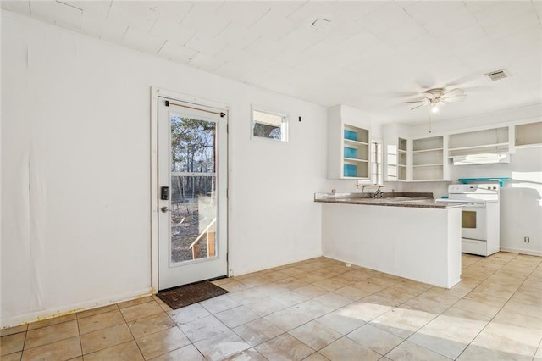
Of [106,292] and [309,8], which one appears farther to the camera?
[106,292]

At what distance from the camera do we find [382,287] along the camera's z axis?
10.9 ft

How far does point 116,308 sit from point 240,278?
144 cm

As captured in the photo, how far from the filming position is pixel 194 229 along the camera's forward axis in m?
3.42

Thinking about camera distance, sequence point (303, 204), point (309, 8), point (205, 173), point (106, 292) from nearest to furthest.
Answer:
point (309, 8) → point (106, 292) → point (205, 173) → point (303, 204)

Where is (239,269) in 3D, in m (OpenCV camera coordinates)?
(-0.43, 1.19, 3.78)

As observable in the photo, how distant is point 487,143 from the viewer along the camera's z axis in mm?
5441

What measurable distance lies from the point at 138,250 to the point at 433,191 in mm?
5990

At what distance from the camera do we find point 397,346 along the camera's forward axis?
82.5 inches

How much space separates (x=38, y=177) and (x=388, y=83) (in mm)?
4097

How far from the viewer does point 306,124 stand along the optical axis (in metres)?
4.68

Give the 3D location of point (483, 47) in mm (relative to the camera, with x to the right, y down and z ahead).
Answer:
(2139, -1340, 2811)

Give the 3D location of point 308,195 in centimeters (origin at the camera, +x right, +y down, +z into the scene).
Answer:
(63, 25, 470)

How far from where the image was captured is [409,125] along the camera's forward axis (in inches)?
250

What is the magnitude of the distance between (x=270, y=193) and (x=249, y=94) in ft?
4.75

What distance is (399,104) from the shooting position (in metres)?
4.75

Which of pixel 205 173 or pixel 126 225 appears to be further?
pixel 205 173

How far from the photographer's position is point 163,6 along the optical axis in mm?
2232

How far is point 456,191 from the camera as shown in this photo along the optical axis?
17.5ft

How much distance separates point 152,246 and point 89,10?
226cm

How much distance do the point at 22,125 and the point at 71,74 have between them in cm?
62

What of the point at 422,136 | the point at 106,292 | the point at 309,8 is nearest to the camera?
the point at 309,8

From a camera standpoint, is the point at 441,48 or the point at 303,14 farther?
the point at 441,48
